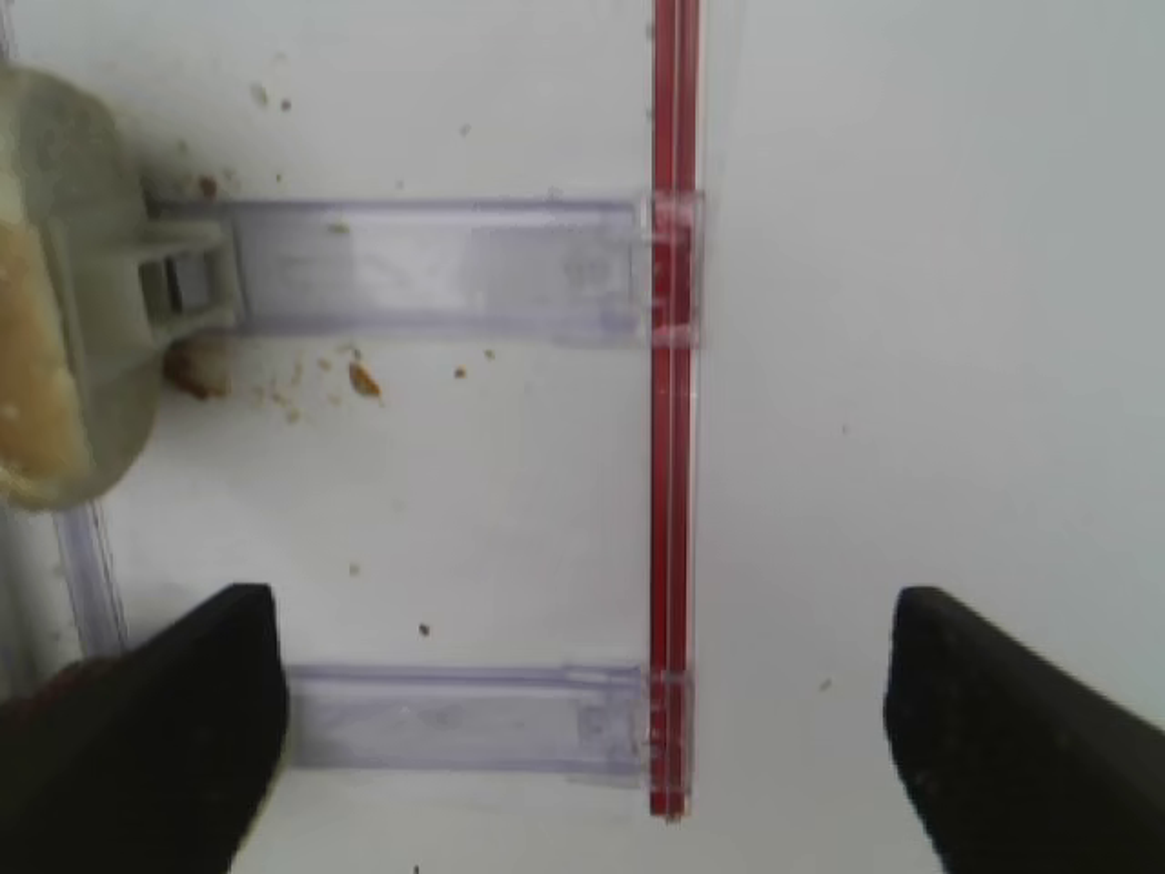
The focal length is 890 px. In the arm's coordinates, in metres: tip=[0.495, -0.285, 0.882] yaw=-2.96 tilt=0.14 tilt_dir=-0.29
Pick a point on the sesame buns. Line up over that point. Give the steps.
Sesame buns: pixel (44, 292)
Going straight down, the gripper lands at: (641, 400)
Error right in the picture ≈ -0.095 m
Error up in the picture ≈ 0.040 m
Picture right, in the arm's axes = (cos(yaw), sin(yaw)) = (cos(-2.96), sin(-2.96)) = (-0.984, -0.181)
Picture up, in the arm's axes = (-sin(yaw), cos(yaw)) = (0.181, -0.984)
Move = error right × picture right + error up × picture up = -0.095 × (-0.984, -0.181) + 0.040 × (0.181, -0.984) = (0.101, -0.022) m
Goal = tip + move = (0.495, -0.285) + (0.101, -0.022) = (0.596, -0.307) m
Length of the move = √(0.101² + (-0.022)²) = 0.103 m
Already lined up (within 0.02 m)? 0.103 ≥ 0.02, so no
